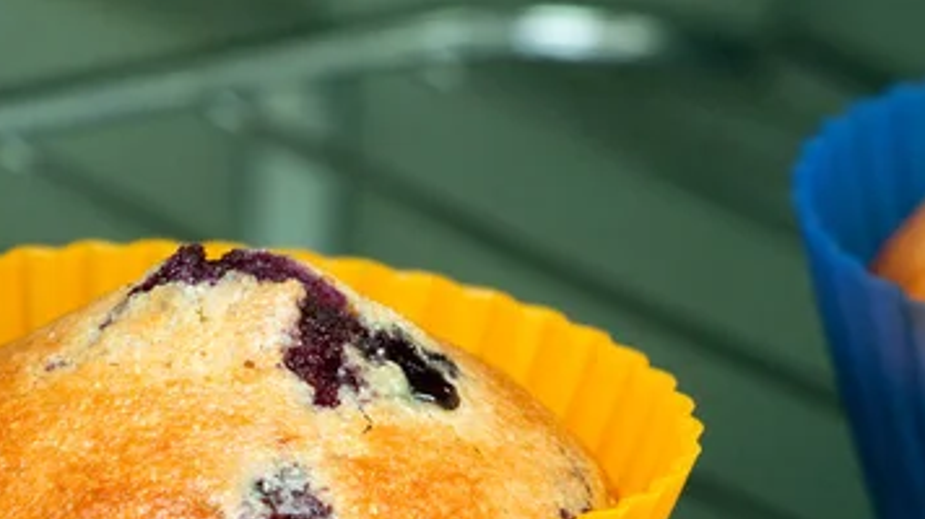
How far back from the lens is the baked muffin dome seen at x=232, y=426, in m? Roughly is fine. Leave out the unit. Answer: 0.31
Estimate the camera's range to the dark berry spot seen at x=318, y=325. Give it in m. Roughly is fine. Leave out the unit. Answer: 0.32
